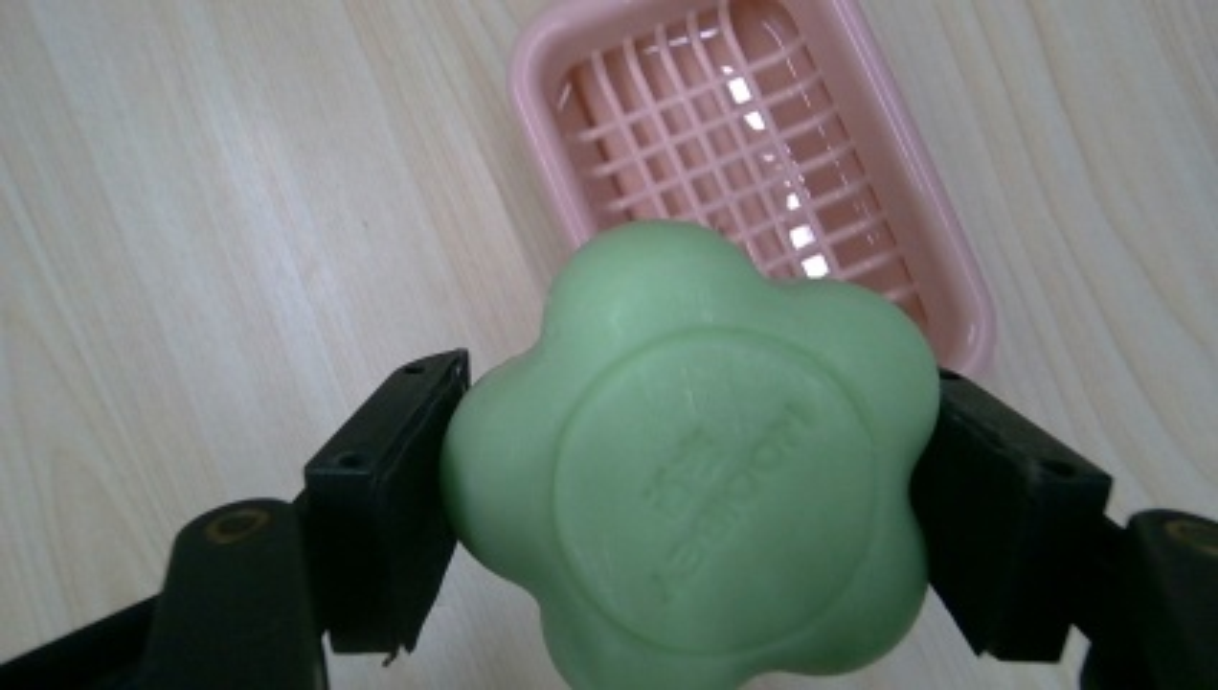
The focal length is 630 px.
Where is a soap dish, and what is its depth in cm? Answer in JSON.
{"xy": [713, 113], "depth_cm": 15.4}
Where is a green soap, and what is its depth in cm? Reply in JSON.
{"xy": [682, 452], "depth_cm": 6.6}
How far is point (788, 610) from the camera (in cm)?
6.9
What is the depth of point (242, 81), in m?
0.18
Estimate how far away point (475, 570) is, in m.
0.17
